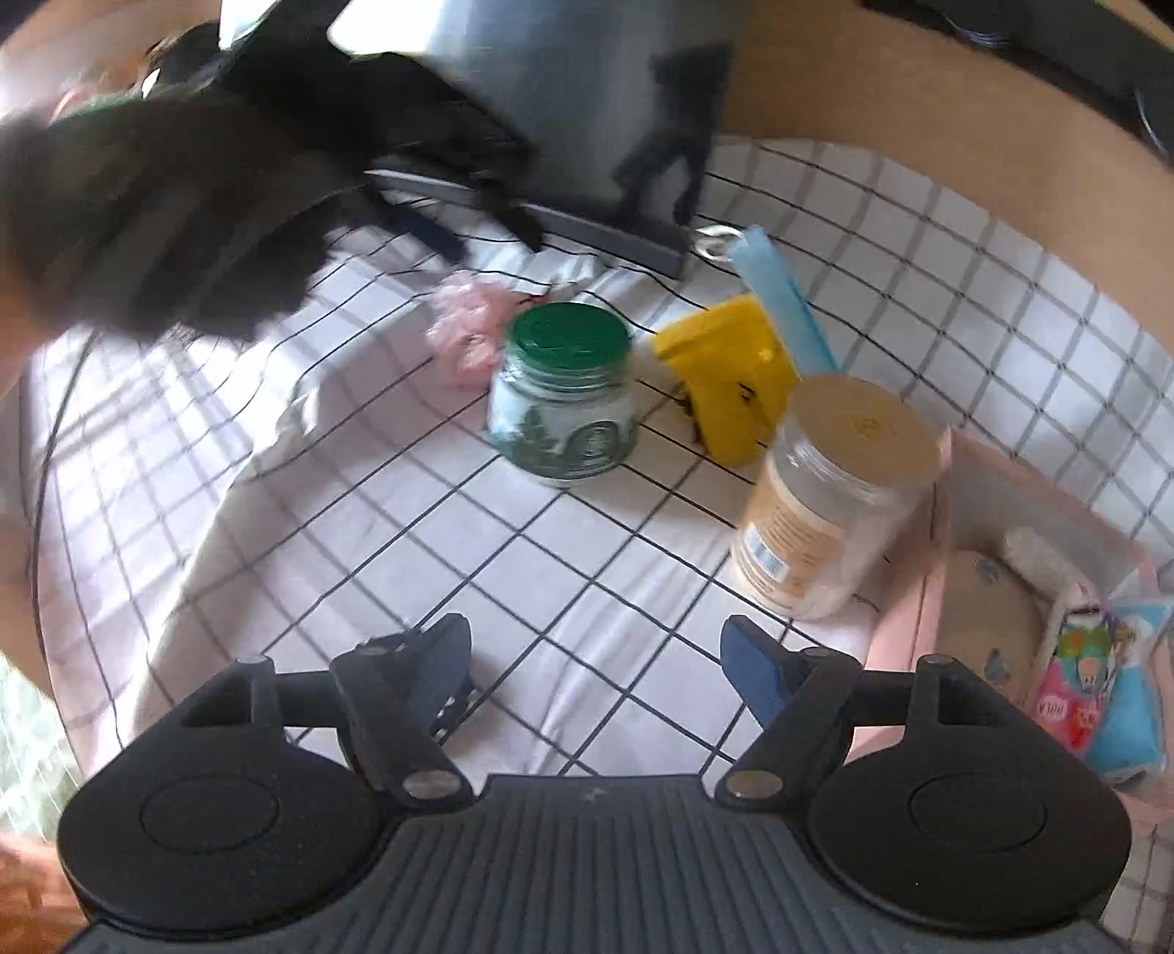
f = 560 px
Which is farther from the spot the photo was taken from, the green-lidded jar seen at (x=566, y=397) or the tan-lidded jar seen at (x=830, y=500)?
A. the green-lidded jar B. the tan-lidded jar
A. the green-lidded jar
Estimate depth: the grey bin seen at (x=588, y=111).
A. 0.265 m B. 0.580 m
A. 0.265 m
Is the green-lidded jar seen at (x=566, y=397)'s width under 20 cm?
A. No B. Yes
B. Yes
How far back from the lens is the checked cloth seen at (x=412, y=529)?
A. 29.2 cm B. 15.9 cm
A. 29.2 cm
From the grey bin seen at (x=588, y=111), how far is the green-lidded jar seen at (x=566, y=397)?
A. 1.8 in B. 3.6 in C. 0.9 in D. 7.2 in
D. 7.2 in
